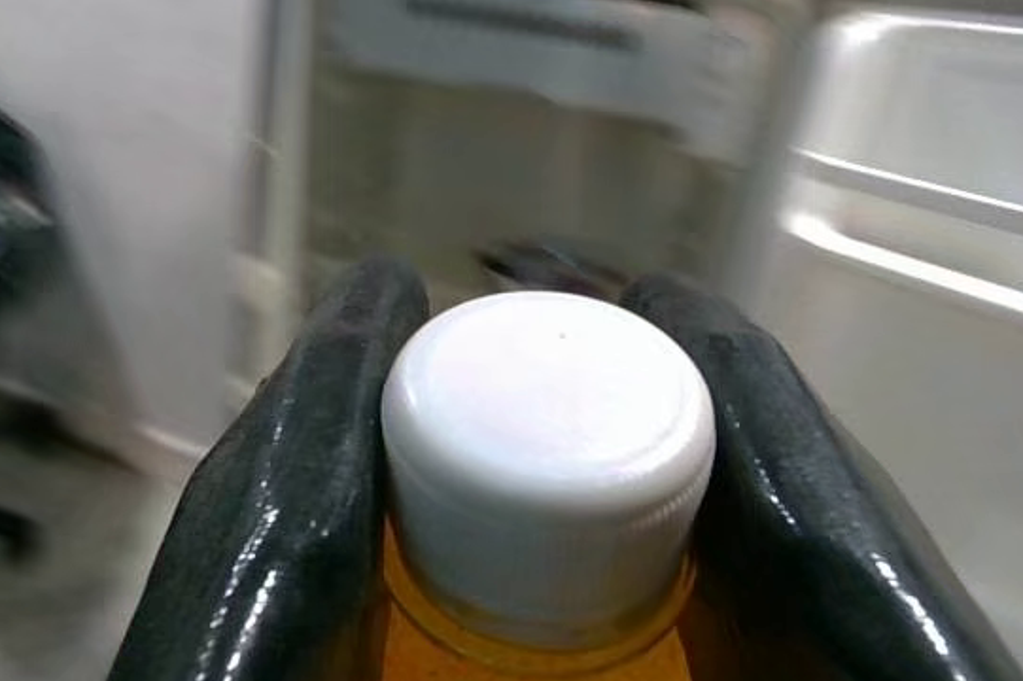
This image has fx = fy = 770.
The white cap has a depth from the camera of 2.3 in.
To fit around the white cap, the fingers should spread 1.0 in.
